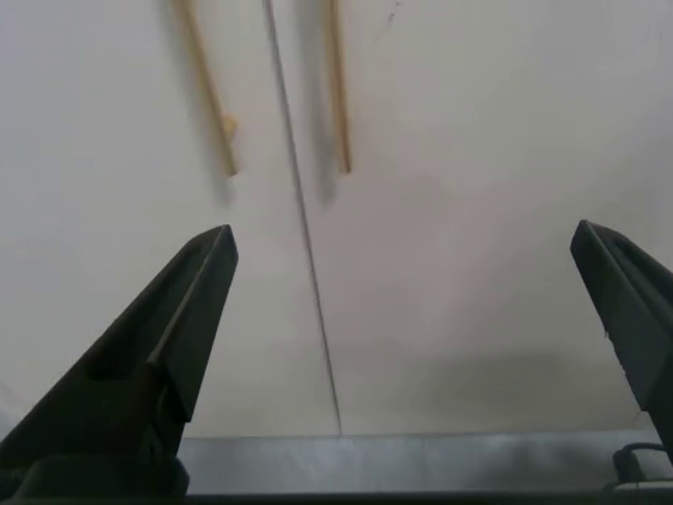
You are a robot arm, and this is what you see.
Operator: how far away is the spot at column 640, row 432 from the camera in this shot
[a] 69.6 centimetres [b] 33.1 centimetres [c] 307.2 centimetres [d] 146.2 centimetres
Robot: [a] 69.6 centimetres
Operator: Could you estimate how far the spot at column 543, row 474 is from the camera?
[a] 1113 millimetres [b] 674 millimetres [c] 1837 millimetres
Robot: [b] 674 millimetres
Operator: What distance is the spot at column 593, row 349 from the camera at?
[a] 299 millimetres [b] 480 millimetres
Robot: [b] 480 millimetres
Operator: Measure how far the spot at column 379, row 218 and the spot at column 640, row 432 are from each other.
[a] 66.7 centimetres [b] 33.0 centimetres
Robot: [a] 66.7 centimetres
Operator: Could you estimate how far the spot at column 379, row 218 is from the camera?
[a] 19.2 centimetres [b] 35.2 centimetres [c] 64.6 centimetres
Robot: [b] 35.2 centimetres
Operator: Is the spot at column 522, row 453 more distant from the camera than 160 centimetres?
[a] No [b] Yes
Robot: [a] No
